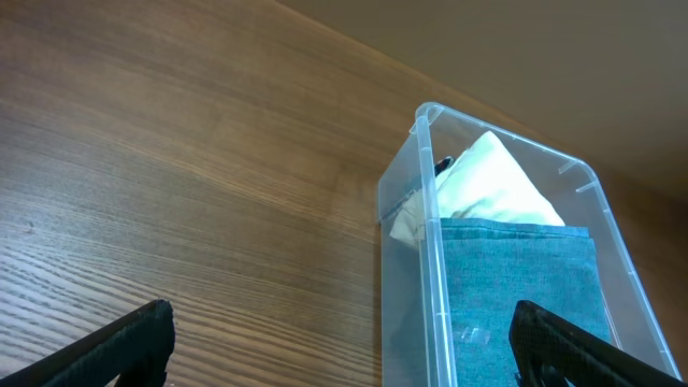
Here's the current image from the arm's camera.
[INFO] the container at pixel <412, 167> depth along approach from the jaw tips: 26.7 cm
[INFO] fingertips to the white garment at pixel <486, 188>: 29.7 cm
[INFO] the container at pixel <412, 167> lateral position vs fingertips: 6.9 cm right
